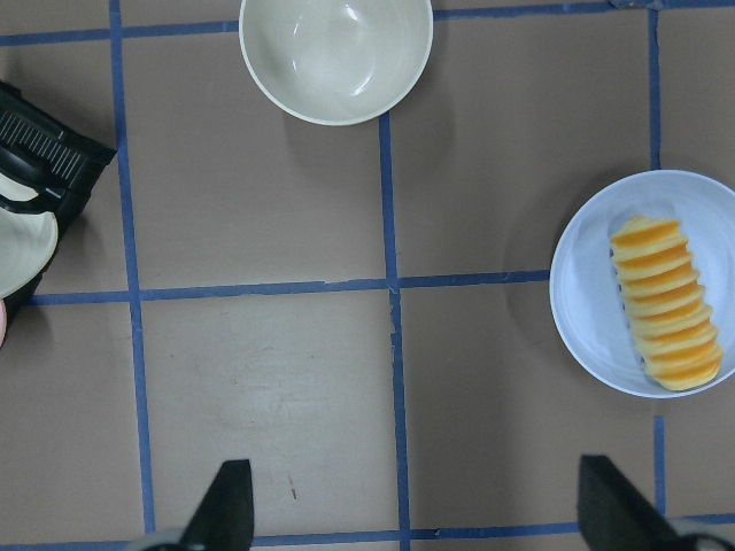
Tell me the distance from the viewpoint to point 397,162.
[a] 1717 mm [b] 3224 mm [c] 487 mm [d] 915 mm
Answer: c
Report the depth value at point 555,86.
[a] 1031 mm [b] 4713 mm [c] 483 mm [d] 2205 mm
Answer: c
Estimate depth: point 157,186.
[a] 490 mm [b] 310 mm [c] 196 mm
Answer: a
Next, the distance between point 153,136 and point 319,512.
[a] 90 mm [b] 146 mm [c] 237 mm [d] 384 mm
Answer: d
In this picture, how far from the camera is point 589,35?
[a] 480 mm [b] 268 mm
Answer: a
